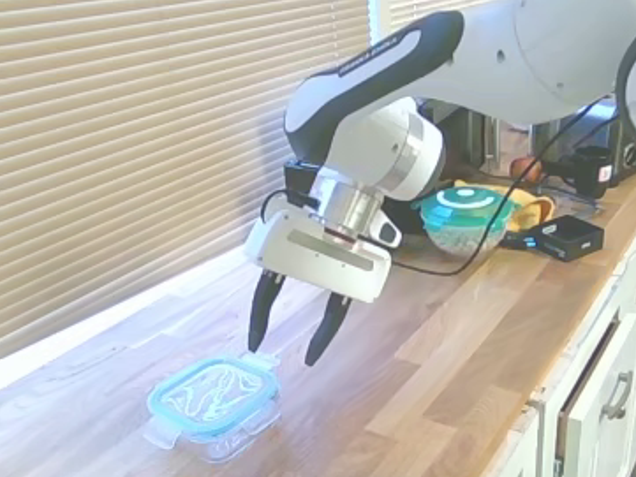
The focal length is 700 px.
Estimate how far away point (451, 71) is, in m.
0.576
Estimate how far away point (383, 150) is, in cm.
71.8
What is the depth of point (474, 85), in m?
0.576
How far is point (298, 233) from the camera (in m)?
0.807
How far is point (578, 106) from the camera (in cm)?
56.6
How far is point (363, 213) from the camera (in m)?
0.823
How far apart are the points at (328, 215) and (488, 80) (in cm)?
30.3
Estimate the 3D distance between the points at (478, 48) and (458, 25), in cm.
2.7
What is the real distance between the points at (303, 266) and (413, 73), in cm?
30.6
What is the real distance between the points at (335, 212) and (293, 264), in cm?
7.9
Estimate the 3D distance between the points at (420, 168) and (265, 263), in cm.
20.6
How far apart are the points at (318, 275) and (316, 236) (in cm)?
4.8
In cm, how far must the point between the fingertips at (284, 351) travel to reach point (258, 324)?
5.7
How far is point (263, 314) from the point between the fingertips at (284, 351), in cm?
6.8
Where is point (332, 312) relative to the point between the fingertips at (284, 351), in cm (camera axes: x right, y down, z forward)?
5.7, -4.7, 1.8
